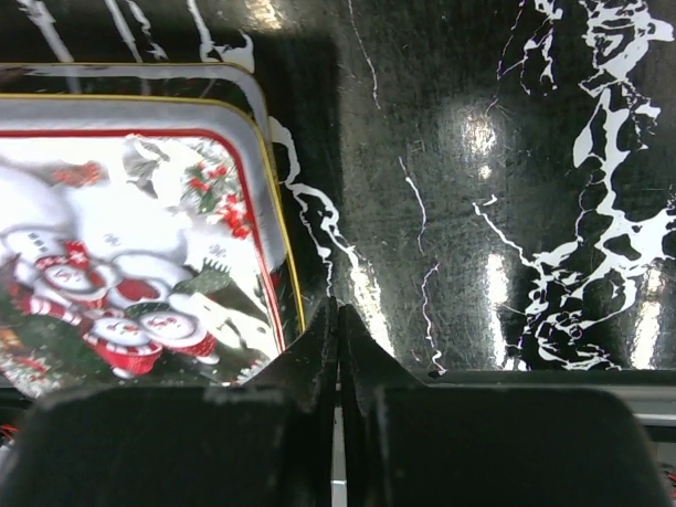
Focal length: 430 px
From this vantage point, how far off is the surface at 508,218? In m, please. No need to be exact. Roughly 0.19 meters
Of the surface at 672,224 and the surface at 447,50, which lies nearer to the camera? The surface at 447,50
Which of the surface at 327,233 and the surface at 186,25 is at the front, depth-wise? The surface at 186,25
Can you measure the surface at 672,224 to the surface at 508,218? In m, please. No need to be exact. Roughly 0.06 meters
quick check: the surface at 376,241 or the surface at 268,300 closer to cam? The surface at 268,300
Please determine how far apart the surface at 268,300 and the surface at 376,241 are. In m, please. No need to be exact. Roughly 0.07 meters
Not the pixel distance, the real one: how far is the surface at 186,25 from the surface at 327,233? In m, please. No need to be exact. Roughly 0.11 meters
